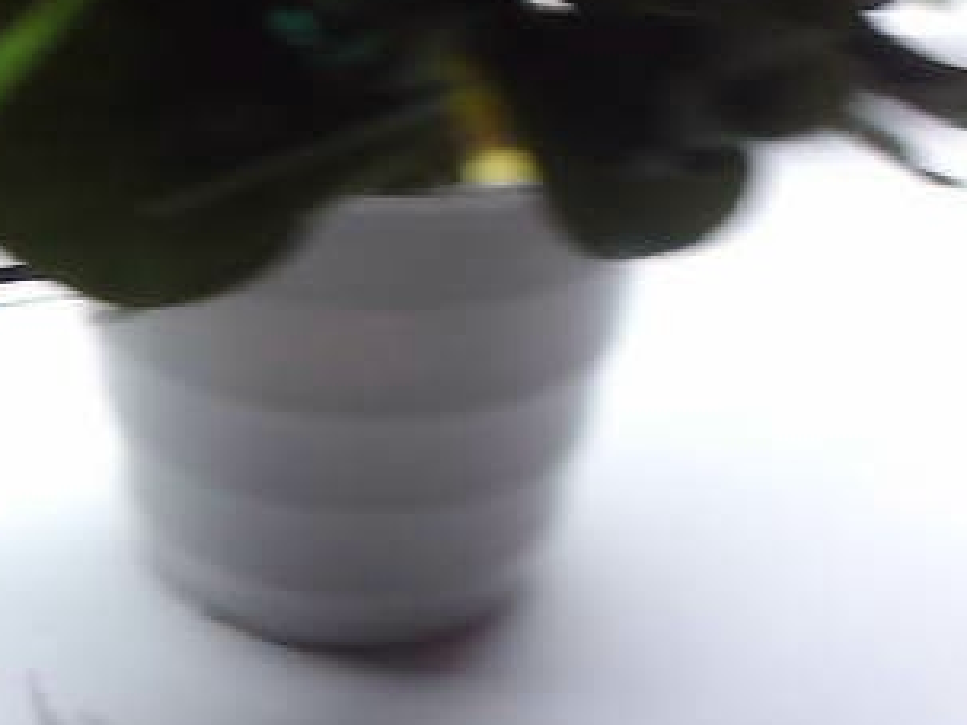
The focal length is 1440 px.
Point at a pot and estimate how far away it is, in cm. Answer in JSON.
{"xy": [349, 426], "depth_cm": 31.4}
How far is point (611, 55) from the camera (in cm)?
20.8
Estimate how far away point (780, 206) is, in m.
0.615
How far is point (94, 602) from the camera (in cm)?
37.5
